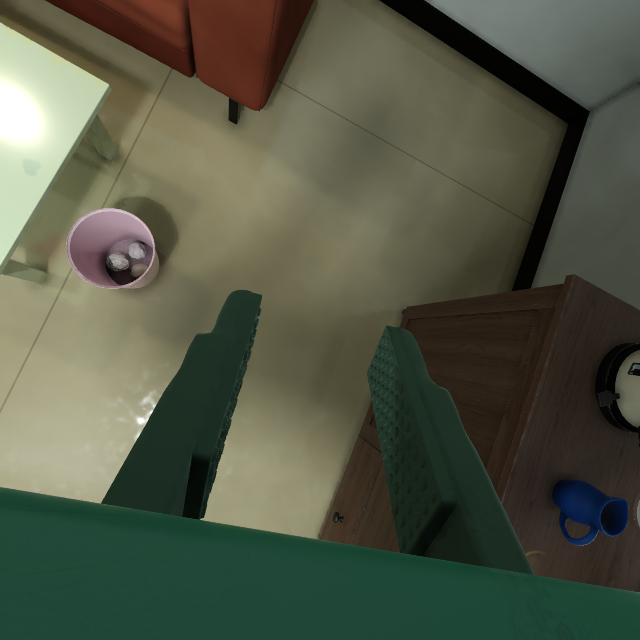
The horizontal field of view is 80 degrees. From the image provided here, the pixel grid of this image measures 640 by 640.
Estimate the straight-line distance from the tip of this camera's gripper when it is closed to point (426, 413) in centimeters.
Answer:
6.2

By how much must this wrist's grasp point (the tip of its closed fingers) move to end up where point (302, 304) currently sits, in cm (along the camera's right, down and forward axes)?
(-6.6, -6.0, 132.1)

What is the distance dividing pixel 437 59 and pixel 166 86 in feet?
3.705

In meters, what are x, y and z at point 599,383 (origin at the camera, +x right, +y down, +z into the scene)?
(0.555, 0.126, 0.758)

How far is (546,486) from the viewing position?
2.404ft

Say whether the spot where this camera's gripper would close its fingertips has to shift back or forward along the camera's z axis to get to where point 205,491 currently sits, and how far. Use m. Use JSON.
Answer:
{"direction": "back", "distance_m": 0.072}

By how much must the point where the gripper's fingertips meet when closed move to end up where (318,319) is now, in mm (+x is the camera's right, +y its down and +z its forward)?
(-5, -3, 1334)

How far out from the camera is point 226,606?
0.037 m

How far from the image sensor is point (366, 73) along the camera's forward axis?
156.3 centimetres

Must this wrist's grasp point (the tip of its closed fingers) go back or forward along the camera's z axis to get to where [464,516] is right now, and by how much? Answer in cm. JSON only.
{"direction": "back", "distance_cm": 7.6}

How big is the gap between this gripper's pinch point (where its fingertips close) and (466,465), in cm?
7.8

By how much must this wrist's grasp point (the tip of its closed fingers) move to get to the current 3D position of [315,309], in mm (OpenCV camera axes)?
(-17, -41, 1332)

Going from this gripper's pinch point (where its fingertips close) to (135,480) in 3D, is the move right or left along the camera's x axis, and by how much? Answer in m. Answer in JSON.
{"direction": "left", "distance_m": 0.028}

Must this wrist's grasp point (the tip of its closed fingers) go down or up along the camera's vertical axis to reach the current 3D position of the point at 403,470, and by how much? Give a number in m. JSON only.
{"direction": "down", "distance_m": 0.036}

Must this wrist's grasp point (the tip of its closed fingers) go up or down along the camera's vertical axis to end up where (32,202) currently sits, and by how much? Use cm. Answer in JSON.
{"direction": "up", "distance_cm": 29.2}

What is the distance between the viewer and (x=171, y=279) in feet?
4.451

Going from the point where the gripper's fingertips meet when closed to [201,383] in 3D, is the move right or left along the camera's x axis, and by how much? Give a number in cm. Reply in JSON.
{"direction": "left", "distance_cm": 2.4}

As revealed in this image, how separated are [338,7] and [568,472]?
1802mm

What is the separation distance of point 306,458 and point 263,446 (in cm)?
17.2

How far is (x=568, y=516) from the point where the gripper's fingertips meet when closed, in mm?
797
